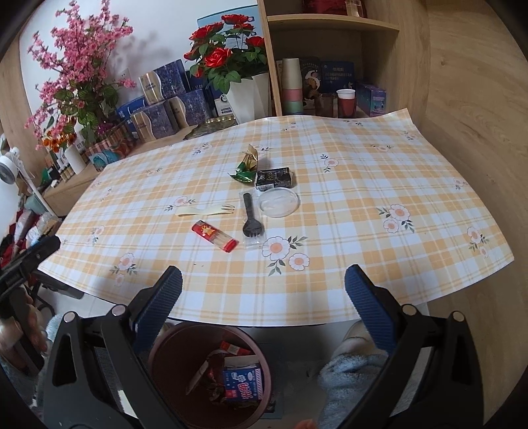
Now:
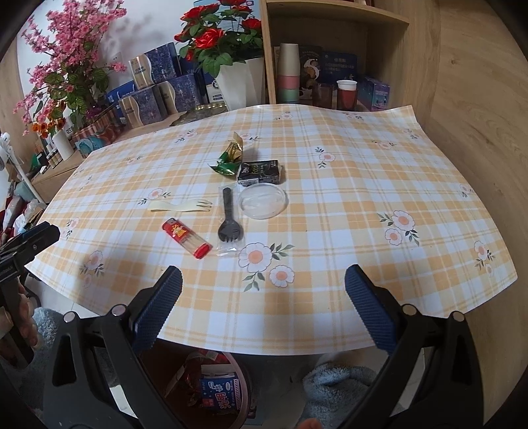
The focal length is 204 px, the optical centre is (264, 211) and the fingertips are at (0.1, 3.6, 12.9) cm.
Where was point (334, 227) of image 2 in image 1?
[340, 221]
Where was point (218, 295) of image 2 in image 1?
[246, 280]
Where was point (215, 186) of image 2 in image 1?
[236, 192]
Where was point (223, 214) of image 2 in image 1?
[245, 215]
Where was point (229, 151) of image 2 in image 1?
[246, 162]
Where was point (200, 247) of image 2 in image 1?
[228, 243]
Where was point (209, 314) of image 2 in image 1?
[240, 297]
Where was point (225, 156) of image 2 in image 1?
[242, 166]
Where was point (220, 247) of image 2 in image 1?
[246, 241]
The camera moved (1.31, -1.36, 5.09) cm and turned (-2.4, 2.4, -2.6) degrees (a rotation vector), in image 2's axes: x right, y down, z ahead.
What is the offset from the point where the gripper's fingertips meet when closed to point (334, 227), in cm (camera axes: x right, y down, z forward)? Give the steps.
In image 1: (340, 221)
Lens distortion: too large to triangulate
Estimated depth ≈ 25.1 cm
Right of the camera ≈ 9.1 cm
Down from the camera ≈ 2.1 cm
From the fingertips = (right, down, depth) − fingertips = (9.1, 2.1, 25.1) − (0.1, 3.6, 12.9) = (9.0, -1.5, 12.2) cm
Would the fingertips close on that exact spot? no
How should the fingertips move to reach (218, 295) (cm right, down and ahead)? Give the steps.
In image 1: (246, 280)
Lens distortion: too large to triangulate
Estimated depth ≈ 20.4 cm
Right of the camera ≈ -5.0 cm
Down from the camera ≈ 9.1 cm
From the fingertips = (right, down, depth) − fingertips = (-5.0, 9.1, 20.4) − (0.1, 3.6, 12.9) = (-5.1, 5.5, 7.5) cm
Would the fingertips close on that exact spot? no
